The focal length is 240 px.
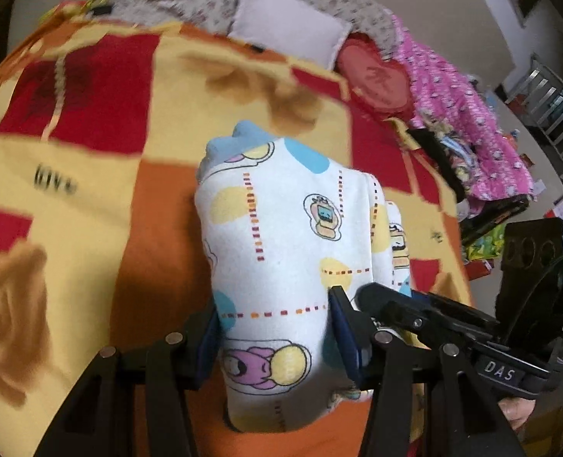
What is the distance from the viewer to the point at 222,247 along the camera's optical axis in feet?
0.319

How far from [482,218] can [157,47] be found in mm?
1412

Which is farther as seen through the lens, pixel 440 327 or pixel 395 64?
pixel 395 64

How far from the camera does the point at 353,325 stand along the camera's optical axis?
0.271ft

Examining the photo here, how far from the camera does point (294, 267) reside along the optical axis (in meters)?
0.098

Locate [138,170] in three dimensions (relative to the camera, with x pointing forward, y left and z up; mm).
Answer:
(174, 124, 51)

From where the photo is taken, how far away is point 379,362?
68mm

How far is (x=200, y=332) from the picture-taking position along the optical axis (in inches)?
3.12

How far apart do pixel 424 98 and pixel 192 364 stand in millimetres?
1325

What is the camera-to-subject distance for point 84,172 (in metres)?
0.144

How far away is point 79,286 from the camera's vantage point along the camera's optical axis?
0.367 ft

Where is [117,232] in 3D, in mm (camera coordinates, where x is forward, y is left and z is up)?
(143, 120, -3)

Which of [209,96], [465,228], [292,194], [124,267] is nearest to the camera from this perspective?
[292,194]

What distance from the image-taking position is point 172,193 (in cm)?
18.0

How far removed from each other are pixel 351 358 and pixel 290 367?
0.024 meters

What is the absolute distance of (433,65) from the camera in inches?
33.13

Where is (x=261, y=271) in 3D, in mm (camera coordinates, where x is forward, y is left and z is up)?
(91, 8, -17)

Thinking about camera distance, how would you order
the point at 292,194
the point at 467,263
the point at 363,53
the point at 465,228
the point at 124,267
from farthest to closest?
the point at 467,263, the point at 465,228, the point at 363,53, the point at 124,267, the point at 292,194

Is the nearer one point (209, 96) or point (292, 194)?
point (292, 194)

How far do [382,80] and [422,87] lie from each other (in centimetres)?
40.7

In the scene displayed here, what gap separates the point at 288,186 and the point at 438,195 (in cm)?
40.6

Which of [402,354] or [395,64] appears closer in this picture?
[402,354]

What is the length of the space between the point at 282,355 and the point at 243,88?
0.813 feet
